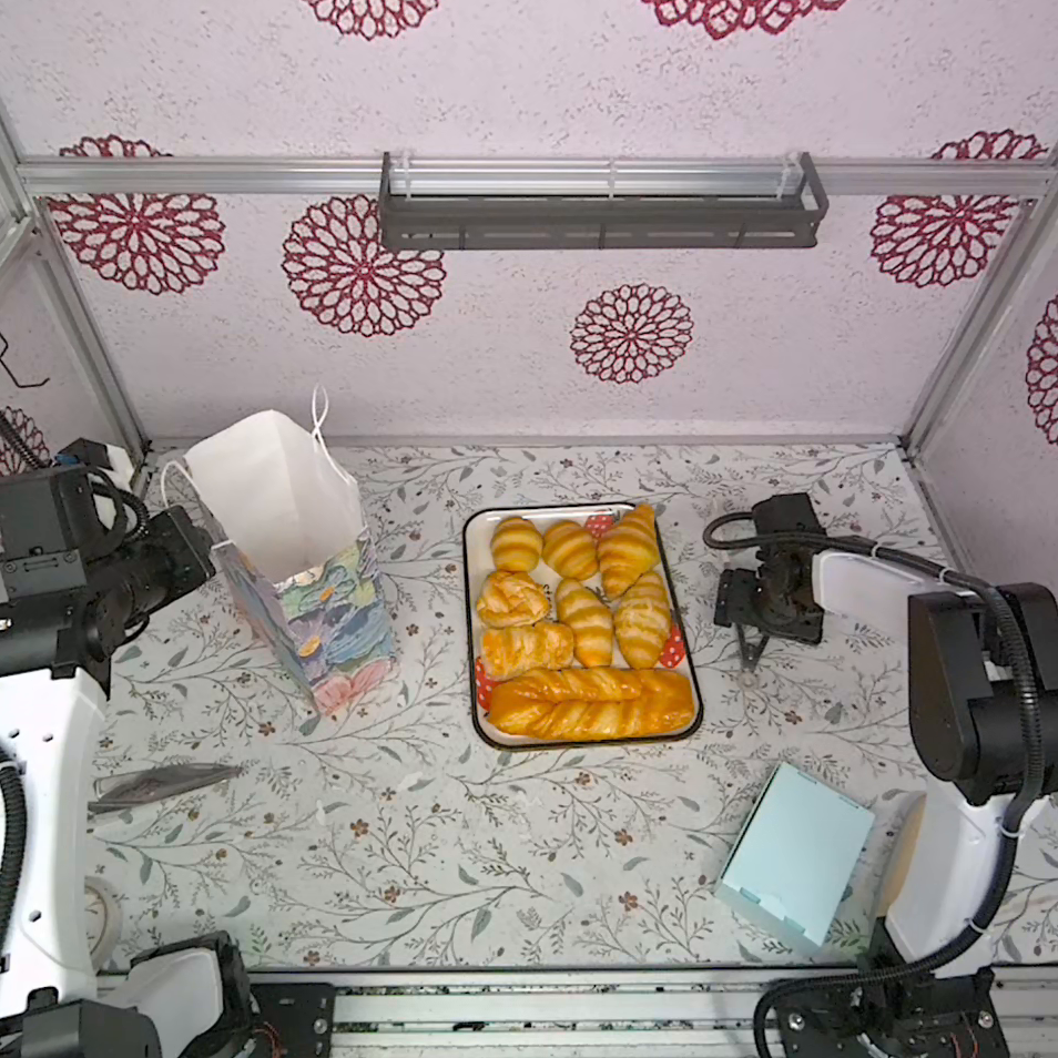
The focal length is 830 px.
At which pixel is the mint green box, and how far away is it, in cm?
(799, 837), 83.8 cm
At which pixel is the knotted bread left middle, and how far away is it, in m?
(505, 598), 1.013 m
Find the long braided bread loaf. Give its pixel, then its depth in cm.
(545, 703), 92.6 cm
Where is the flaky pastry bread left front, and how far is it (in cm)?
(510, 648), 96.8 cm
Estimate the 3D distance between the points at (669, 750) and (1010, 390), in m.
0.660
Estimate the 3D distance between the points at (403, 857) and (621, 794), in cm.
24.4
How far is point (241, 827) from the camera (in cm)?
88.0
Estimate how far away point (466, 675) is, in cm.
98.9
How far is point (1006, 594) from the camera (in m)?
0.583
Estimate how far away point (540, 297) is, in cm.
110.4
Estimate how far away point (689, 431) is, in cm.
128.4
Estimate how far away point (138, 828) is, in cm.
88.1
